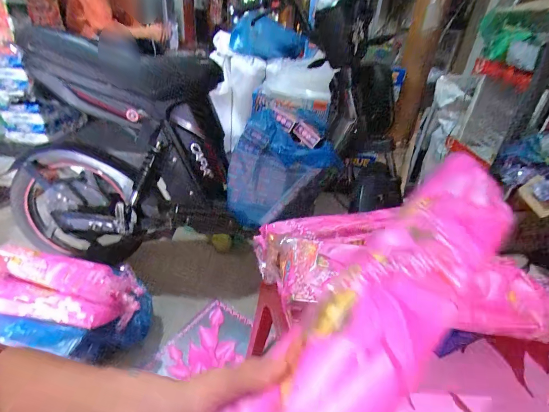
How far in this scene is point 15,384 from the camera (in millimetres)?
290

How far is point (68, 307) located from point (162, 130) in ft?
1.824

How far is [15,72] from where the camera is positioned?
1629 mm

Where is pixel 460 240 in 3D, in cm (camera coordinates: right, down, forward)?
(14.2, 2.6, 23.4)

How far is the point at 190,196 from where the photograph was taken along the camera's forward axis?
1049mm

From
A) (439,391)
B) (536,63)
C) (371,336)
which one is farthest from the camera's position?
(536,63)

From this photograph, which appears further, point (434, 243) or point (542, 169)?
point (542, 169)

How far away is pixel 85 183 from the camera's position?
1.062 metres

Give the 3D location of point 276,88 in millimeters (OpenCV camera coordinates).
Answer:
(12, -601, 1569)

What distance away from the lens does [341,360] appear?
0.171 m

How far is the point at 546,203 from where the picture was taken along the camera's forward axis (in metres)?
0.756

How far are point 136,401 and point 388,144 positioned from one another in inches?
41.49

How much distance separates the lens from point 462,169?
285 millimetres

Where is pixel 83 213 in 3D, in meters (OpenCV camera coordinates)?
(-0.634, 0.026, 1.014)

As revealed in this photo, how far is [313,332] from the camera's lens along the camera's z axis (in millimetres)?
188

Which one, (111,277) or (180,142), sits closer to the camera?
(111,277)

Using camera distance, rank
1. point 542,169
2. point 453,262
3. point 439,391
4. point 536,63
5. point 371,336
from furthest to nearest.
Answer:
point 536,63 > point 542,169 > point 439,391 > point 453,262 > point 371,336

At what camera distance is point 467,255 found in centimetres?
22.6

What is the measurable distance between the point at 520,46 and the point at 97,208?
1560 mm

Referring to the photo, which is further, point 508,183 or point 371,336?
point 508,183

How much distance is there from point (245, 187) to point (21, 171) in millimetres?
742

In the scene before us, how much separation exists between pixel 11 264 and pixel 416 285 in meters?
1.058

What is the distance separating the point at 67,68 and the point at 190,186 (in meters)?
0.466
